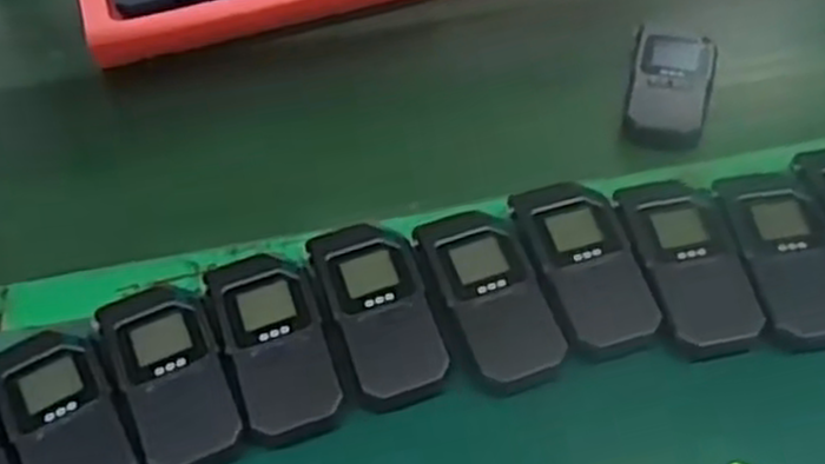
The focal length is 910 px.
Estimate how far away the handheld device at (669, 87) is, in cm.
65.3
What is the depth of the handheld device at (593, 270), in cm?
54.6
